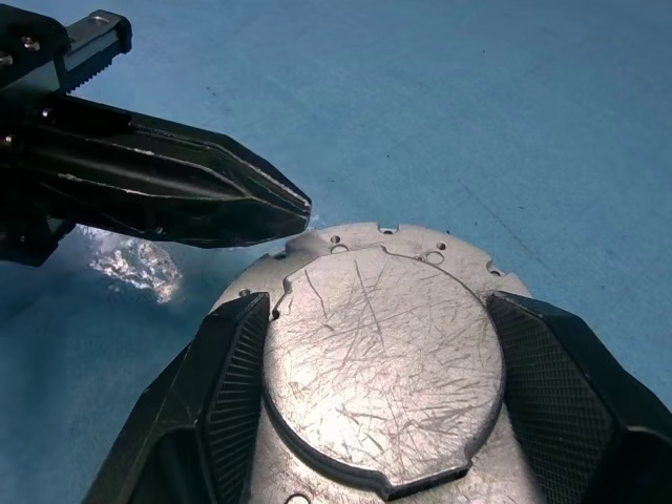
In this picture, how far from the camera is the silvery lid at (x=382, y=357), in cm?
9.1cm
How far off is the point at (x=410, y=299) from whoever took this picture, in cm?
10.1cm
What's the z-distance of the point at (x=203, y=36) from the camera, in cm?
25.7cm
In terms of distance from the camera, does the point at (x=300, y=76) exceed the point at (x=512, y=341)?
yep
